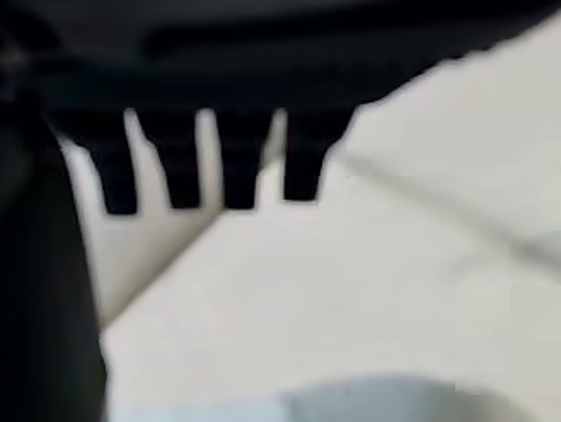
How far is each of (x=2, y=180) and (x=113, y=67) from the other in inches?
0.84

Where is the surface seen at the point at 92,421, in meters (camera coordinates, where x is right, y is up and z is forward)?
(-0.035, -0.039, 0.093)

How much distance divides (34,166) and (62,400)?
0.130ft

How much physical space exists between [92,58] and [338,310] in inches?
11.59

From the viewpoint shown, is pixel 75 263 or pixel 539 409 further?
pixel 539 409

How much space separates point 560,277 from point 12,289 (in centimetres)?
26.4

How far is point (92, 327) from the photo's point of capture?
0.090 m

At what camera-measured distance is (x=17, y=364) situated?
0.240ft

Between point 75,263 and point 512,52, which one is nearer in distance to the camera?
point 75,263

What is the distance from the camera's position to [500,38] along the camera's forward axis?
0.074 m

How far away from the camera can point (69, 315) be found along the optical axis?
81mm

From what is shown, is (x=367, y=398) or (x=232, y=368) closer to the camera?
(x=367, y=398)

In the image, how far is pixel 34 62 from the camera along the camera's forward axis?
0.205 feet

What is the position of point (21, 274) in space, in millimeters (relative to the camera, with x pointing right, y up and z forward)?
(-37, -9, 71)

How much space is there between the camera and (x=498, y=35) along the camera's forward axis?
7.4 centimetres

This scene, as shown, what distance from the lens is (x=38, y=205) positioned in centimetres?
7.2

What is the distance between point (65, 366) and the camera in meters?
0.082

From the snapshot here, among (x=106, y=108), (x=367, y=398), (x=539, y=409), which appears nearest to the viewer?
(x=106, y=108)

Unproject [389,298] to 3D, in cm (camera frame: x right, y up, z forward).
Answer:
(6.6, -5.3, 32.1)

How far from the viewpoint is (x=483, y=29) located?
0.072 m

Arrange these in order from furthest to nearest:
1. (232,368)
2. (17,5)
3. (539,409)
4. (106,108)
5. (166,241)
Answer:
(166,241) → (232,368) → (539,409) → (106,108) → (17,5)

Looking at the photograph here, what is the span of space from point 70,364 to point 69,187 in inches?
1.17
